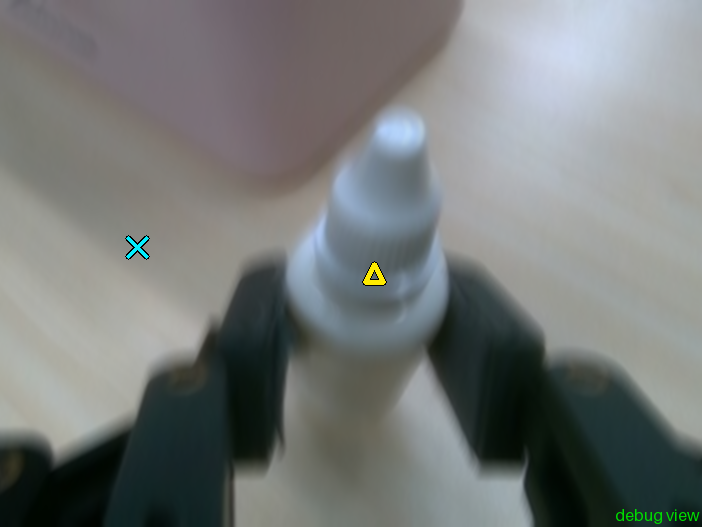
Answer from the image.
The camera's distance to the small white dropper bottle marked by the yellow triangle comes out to 6.9 centimeters.
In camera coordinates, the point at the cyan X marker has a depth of 16.5 centimeters.
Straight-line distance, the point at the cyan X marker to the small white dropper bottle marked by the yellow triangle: 12.5 centimeters.
